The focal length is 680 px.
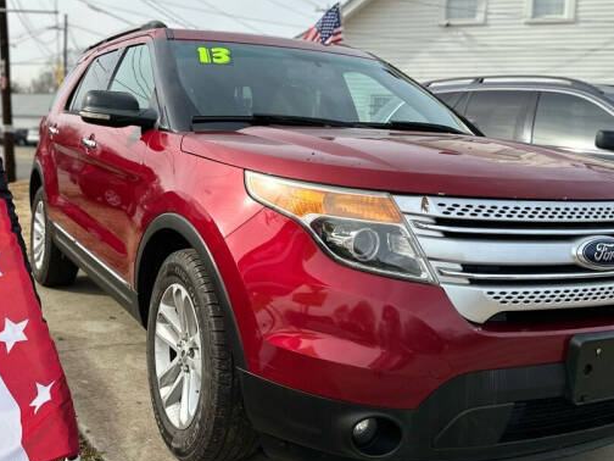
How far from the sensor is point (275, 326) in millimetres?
2116

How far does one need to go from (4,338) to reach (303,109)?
1.77 metres

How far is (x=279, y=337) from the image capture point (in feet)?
6.91

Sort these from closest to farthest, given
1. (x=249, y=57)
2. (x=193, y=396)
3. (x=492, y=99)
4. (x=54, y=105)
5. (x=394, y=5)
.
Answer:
1. (x=193, y=396)
2. (x=249, y=57)
3. (x=54, y=105)
4. (x=492, y=99)
5. (x=394, y=5)

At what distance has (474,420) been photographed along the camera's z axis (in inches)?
81.3

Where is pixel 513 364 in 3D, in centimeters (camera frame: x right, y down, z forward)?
(60, 39, 208)

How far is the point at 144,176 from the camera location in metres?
2.90

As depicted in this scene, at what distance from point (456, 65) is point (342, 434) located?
48.6 ft

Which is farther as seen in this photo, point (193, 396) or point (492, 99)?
point (492, 99)

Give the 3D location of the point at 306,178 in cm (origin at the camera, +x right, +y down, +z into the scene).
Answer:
(0, -16, 215)

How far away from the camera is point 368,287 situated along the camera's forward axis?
2.01 metres

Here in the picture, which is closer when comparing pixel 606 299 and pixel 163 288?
pixel 606 299

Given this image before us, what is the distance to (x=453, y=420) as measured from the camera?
2048 millimetres

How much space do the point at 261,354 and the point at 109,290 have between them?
1.62 m

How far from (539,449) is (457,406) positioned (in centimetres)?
37

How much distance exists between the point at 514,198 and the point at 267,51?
5.95ft

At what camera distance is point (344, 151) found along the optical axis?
232cm

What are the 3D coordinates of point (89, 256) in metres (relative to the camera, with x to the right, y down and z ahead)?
(-1.23, 0.15, 3.76)

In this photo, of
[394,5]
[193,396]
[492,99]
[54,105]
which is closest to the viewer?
[193,396]

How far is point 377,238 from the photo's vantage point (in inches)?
81.1

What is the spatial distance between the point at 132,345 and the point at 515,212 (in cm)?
257

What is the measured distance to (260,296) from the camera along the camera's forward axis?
2.15 m
